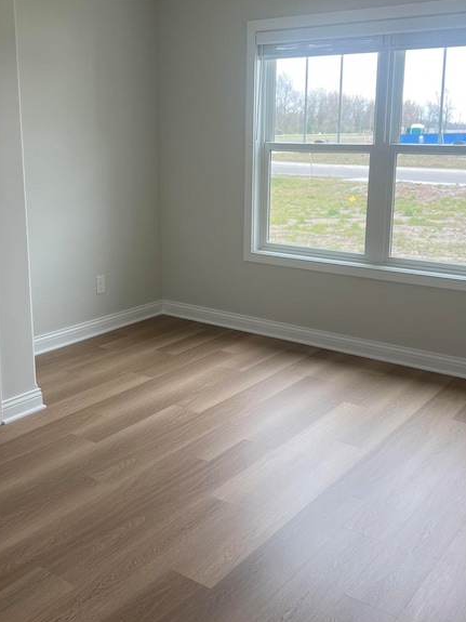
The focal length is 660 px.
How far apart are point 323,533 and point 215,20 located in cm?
356

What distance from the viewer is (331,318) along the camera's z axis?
456 centimetres

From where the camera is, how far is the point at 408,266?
4235 mm

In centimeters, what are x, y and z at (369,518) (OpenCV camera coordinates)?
(53, 80, 265)

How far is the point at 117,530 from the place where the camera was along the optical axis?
8.37ft

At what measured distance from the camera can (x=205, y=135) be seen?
4.84 m

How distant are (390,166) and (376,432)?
5.64 feet

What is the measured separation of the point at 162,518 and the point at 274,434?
87 cm

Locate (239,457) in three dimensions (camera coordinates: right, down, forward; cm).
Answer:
(3, 67, 311)

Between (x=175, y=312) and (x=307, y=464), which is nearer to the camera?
(x=307, y=464)

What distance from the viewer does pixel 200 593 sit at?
2230mm

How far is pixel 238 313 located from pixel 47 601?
10.0 feet

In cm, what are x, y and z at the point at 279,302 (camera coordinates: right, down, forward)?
(33, -7, 478)

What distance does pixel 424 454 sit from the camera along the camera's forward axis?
10.3 feet

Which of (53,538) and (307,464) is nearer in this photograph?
(53,538)

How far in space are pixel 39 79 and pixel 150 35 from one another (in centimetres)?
116

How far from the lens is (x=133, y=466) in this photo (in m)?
3.01

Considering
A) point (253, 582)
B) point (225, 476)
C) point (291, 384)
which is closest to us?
point (253, 582)

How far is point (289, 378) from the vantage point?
13.3 feet

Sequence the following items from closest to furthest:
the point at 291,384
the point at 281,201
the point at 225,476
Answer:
1. the point at 225,476
2. the point at 291,384
3. the point at 281,201

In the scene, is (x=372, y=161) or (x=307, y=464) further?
(x=372, y=161)

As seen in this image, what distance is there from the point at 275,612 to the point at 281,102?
11.1ft

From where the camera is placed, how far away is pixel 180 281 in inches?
209
